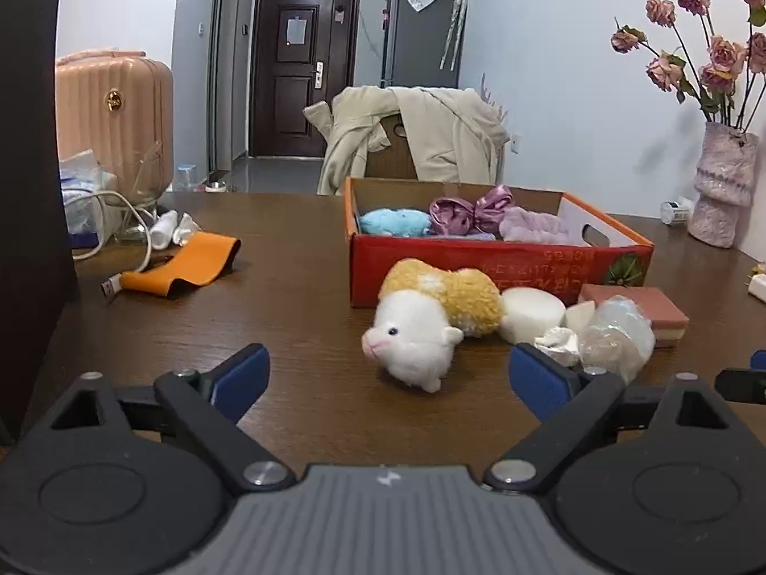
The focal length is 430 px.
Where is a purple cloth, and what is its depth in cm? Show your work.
Pixel: (457, 217)
Edges: (431, 224), (507, 208)
Span in pixels = sqrt((507 - 431)**2 + (224 - 208)**2) = 78 px
Actual span ~ 10.1 cm
Distance = focal length * actual span / span in pixels = 430 * 10.1 / 78 = 55.7 cm
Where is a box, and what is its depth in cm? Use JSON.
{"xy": [618, 256], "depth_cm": 39.1}
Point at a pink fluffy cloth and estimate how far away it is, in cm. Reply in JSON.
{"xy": [521, 225], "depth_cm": 49.7}
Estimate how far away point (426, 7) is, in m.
2.727
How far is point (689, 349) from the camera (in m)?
0.338
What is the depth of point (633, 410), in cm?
8.1
